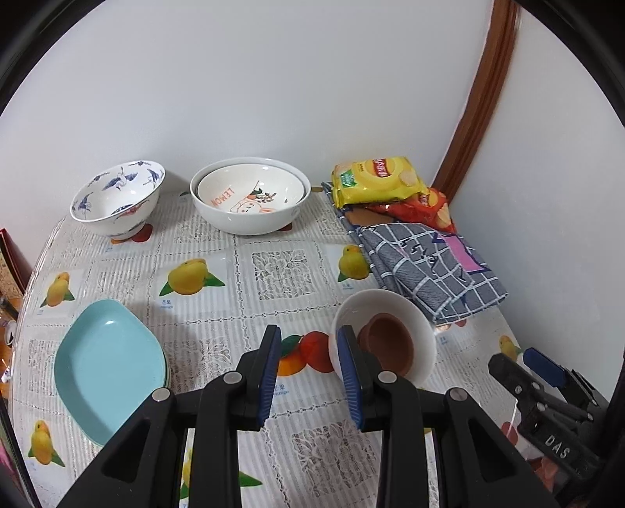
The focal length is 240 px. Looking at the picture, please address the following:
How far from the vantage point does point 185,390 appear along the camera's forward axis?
20.6 cm

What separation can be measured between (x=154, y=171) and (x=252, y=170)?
0.187m

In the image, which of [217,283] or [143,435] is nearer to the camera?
[143,435]

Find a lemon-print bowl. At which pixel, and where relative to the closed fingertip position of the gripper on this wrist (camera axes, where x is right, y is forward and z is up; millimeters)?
(249, 191), offset (-112, 298, 188)

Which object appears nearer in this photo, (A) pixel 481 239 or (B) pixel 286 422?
(B) pixel 286 422

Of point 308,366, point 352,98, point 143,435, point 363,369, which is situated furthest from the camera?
point 352,98

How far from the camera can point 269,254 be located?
13.52 inches

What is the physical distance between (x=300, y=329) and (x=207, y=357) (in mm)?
114

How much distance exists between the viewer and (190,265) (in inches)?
11.99

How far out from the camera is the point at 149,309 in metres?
0.251

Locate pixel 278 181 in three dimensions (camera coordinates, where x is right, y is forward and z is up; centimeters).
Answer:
(-5.7, 42.4, 16.8)

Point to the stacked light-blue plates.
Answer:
(106, 359)

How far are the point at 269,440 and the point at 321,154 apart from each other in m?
0.503

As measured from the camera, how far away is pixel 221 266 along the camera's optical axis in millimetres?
315

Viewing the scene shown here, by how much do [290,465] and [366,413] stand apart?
0.184 metres

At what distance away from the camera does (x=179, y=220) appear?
365mm

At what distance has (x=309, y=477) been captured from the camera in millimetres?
171

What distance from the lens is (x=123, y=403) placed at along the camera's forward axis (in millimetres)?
165

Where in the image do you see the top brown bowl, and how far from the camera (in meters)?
(390, 342), 0.245 meters

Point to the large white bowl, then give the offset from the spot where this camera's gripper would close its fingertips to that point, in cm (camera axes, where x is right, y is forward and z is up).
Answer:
[253,218], offset (-7.3, 17.9, 10.6)

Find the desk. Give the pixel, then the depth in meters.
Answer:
[273, 273], 0.329 meters

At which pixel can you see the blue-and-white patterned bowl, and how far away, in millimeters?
(116, 199), 329 millimeters

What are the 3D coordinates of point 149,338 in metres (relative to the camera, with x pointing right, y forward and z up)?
(-0.153, 0.188, -0.064)
